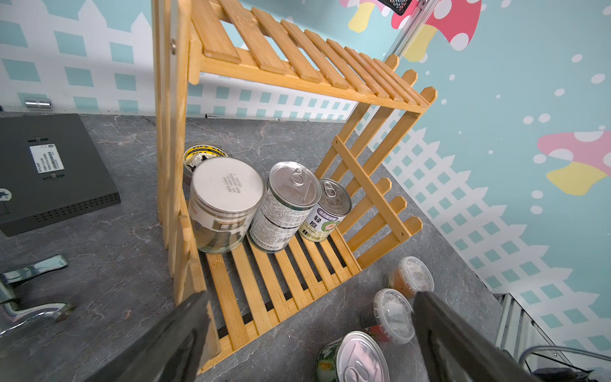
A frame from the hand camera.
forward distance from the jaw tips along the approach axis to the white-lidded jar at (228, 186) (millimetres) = 167
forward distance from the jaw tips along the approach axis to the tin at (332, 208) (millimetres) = 231
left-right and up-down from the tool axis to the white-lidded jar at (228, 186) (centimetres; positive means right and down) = (-10, 3)
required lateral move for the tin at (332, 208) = right
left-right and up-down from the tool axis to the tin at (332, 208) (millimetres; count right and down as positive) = (39, 100)
